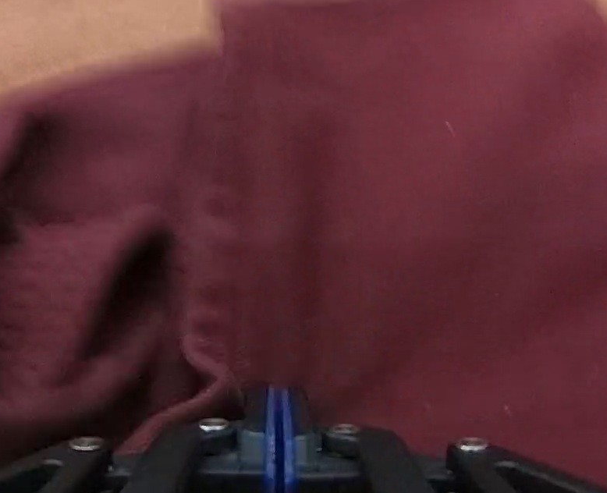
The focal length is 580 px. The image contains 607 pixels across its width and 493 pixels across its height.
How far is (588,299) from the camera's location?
0.17 meters

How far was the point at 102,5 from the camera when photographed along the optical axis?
35.1cm

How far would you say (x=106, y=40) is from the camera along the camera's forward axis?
0.32 meters

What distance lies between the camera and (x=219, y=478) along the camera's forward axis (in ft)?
0.29

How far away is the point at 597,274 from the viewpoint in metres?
0.17

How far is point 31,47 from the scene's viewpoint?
13.20 inches
